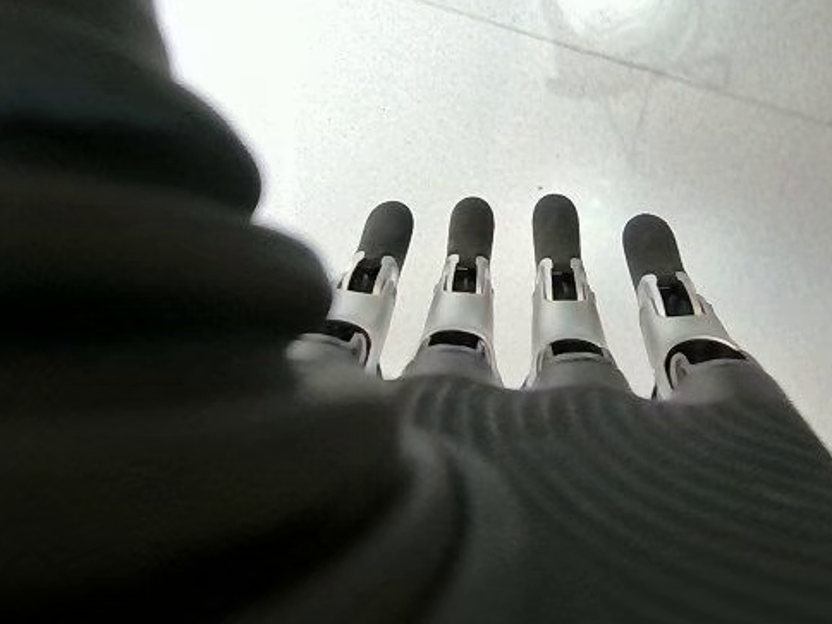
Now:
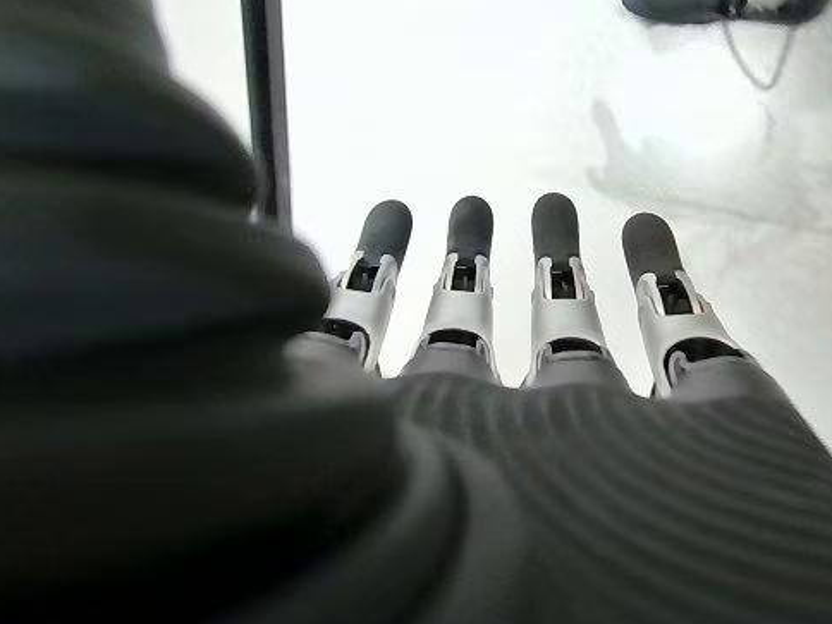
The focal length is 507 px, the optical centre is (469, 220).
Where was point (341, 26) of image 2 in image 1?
out of view
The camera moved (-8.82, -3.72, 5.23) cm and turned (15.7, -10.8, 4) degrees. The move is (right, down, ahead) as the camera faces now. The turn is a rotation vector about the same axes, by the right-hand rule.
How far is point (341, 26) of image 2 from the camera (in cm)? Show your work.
In image 1: out of view, so can't triangulate
Estimated depth ~ 55.3 cm
